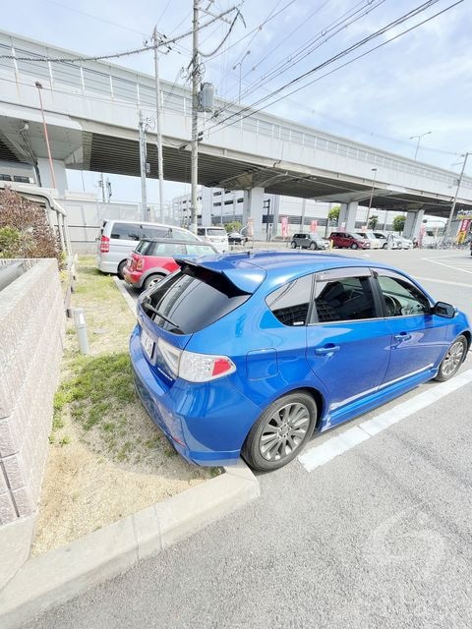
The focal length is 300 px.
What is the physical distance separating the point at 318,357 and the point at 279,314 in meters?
0.45

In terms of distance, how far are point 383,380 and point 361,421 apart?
1.62 ft

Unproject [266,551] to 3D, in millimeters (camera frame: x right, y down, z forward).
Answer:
(184, 1412, 1754)

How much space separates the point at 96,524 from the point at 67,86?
23.9m

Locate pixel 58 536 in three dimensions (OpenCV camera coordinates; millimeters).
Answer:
(-1016, 1269, 1688)

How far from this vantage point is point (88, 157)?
1020 inches

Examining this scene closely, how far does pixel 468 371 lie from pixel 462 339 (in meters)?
0.67

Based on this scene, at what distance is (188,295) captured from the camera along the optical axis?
7.55ft

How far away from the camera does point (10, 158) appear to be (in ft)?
89.6

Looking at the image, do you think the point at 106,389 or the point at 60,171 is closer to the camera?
the point at 106,389

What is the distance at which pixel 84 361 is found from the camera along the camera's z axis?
372 centimetres

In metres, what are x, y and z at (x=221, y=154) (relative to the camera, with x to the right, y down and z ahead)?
(-1.19, -13.34, 24.62)

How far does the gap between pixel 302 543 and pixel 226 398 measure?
996mm

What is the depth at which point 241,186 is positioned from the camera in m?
36.6

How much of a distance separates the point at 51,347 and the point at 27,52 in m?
23.8

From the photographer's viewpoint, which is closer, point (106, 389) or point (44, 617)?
point (44, 617)

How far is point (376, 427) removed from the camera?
2.90m

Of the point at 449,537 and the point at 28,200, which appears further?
the point at 28,200

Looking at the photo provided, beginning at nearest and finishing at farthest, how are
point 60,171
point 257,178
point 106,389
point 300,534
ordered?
point 300,534 < point 106,389 < point 60,171 < point 257,178

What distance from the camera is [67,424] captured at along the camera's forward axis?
2637 mm

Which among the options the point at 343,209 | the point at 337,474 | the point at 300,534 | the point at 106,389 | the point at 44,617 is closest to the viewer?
the point at 44,617

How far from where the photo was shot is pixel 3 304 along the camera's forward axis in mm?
1829

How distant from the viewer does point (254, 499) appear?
6.84 feet
